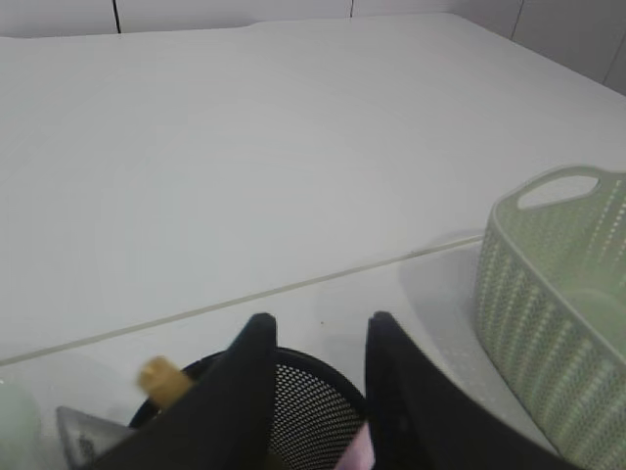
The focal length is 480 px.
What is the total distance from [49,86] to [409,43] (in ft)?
1.755

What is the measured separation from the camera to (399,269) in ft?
1.213

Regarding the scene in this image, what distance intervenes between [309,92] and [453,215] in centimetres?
27.7

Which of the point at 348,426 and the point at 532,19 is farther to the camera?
the point at 532,19

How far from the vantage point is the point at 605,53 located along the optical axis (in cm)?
119.2

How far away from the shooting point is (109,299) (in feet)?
1.068

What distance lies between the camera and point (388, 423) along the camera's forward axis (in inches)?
3.70

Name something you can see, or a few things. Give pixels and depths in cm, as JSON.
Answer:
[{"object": "pen holder", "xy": [313, 412], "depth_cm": 17.6}]

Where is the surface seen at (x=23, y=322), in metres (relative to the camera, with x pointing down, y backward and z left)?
(0.065, -0.306, 0.182)

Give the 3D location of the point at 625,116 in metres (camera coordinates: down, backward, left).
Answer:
(-0.133, -0.627, -0.404)

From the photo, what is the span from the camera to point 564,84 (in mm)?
698

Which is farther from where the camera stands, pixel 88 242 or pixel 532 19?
pixel 532 19

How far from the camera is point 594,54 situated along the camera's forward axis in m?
1.179

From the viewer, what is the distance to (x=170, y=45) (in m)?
0.705

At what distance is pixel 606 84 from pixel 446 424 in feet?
4.728

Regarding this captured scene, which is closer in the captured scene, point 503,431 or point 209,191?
point 503,431

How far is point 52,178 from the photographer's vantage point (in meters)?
0.428

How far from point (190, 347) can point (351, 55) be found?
1.836 ft
